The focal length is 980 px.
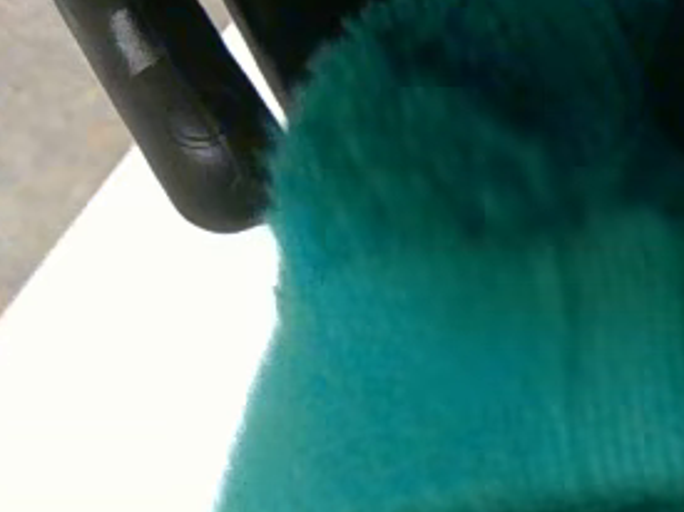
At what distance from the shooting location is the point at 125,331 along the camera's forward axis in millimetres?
456

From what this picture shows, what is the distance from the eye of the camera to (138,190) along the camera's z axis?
0.534m

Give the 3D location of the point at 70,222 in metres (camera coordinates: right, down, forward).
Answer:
(-0.153, -0.020, 0.589)

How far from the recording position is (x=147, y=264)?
475 millimetres

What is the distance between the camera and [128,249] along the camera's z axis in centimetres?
50.1

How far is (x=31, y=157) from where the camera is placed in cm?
57.2

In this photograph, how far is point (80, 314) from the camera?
0.500m

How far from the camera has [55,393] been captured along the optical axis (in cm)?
46.9

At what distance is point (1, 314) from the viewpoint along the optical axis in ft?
1.967

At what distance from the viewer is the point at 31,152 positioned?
0.571 m
